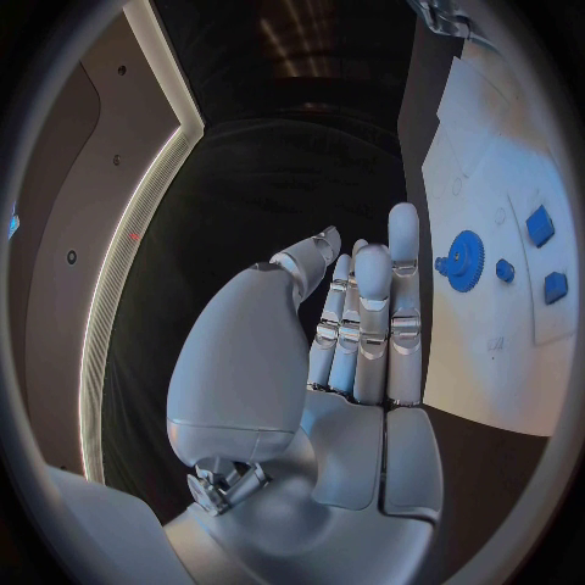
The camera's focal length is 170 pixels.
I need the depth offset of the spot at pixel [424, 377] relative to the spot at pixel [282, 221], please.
-55.6 centimeters
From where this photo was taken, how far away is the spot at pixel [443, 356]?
17.3 centimeters
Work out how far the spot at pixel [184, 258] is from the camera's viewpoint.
81.4 centimeters
